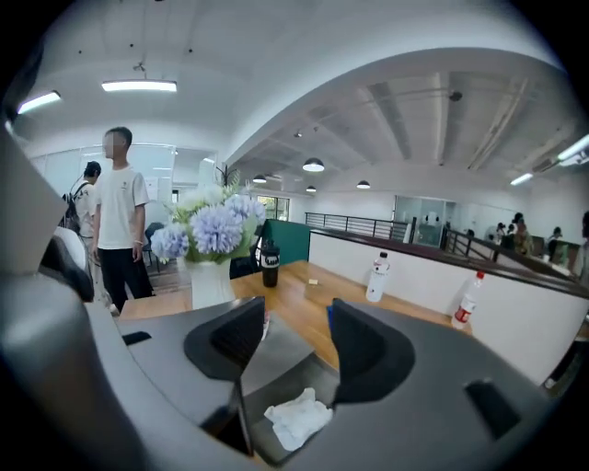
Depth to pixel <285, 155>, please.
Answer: 4.960 m
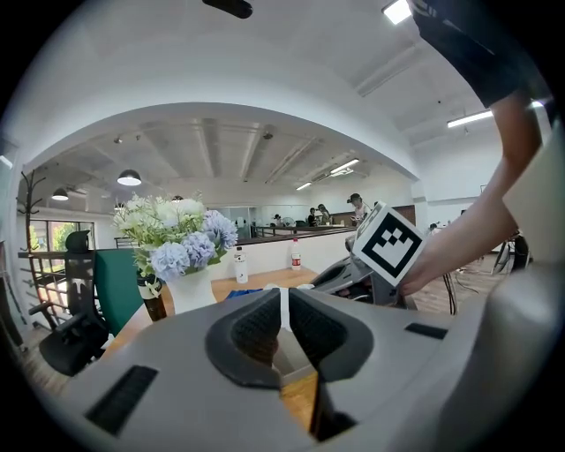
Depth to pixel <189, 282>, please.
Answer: 0.154 m
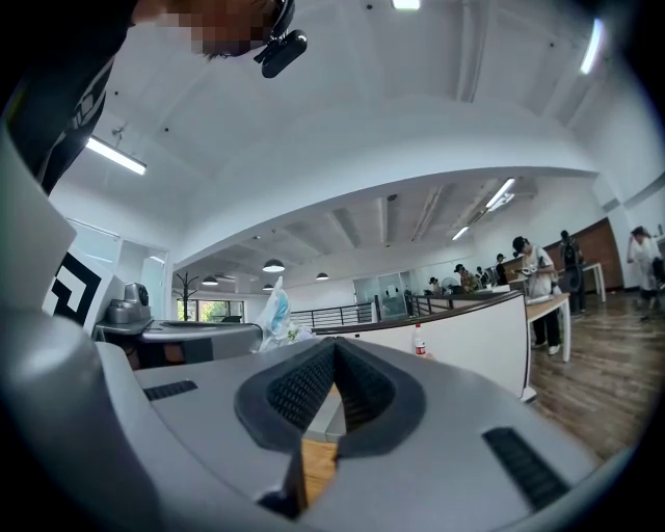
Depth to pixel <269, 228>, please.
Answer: 1.755 m
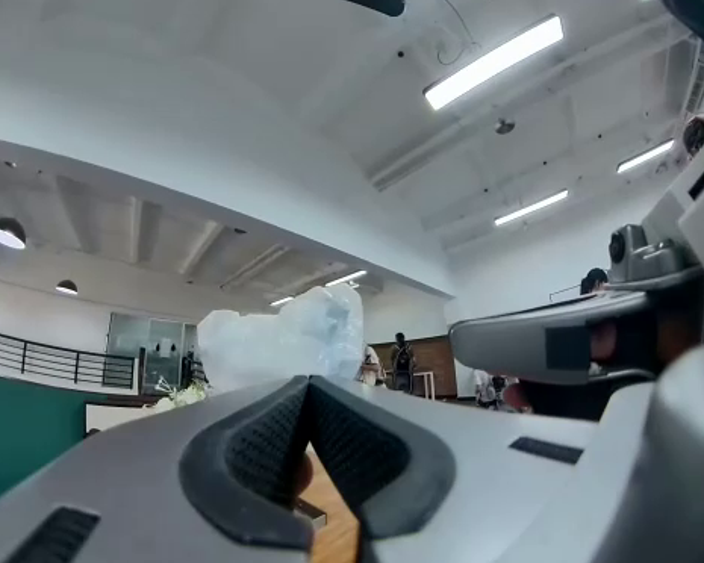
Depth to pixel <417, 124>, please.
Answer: 2.384 m
